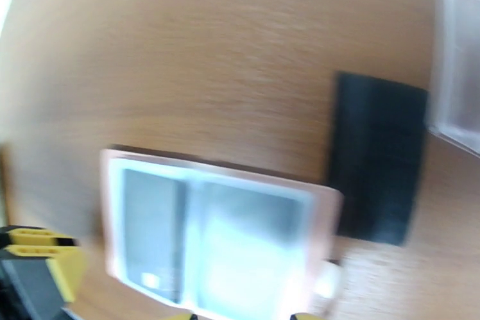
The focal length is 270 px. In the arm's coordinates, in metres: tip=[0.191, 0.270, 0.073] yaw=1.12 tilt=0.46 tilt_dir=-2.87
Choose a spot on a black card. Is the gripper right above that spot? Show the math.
Black card: pixel (376, 162)
Where the gripper would land: (286, 261)
Error right in the picture: about 0.045 m
Error up in the picture: about 0.054 m
Picture right, in the arm's axes = (cos(yaw), sin(yaw)) = (cos(1.12), sin(1.12)) = (0.436, 0.900)
Picture up, in the arm's axes = (-sin(yaw), cos(yaw)) = (-0.900, 0.436)
Move = error right * picture right + error up * picture up = 0.045 * (0.436, 0.900) + 0.054 * (-0.900, 0.436) = (-0.029, 0.064) m
Goal = tip + move = (0.191, 0.270) + (-0.029, 0.064) = (0.162, 0.334) m
Length of the move = sqrt((-0.029)^2 + 0.064^2) = 0.070 m
Lined up (within 0.02 m)? 0.070 >= 0.02, so no
